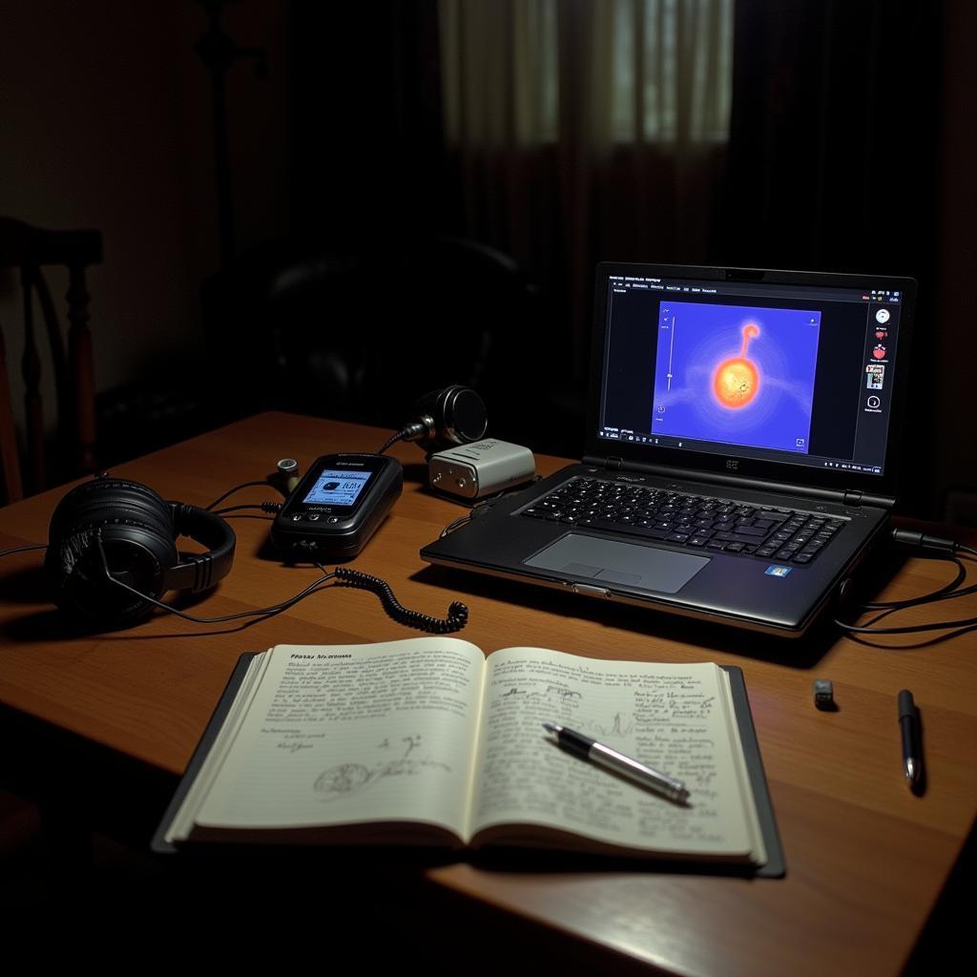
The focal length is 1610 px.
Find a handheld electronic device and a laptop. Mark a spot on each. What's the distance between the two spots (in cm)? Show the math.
Handheld electronic device: at (337, 506), depth ≈ 148.5 cm
Laptop: at (717, 446), depth ≈ 153.8 cm
Difference across the image ≈ 36.2 cm
Depth difference = 153.8 − 148.5 = 5.3 cm
Total distance = √(difference across the image² + depth difference²) = √(36.2² + 5.3²) = 36.6 cm
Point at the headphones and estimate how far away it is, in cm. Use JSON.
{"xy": [128, 551], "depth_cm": 131.7}
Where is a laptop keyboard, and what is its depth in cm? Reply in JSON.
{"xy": [688, 518], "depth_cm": 145.8}
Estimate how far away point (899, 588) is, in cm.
139.6
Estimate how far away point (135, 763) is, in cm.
115.6
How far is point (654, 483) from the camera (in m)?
1.56
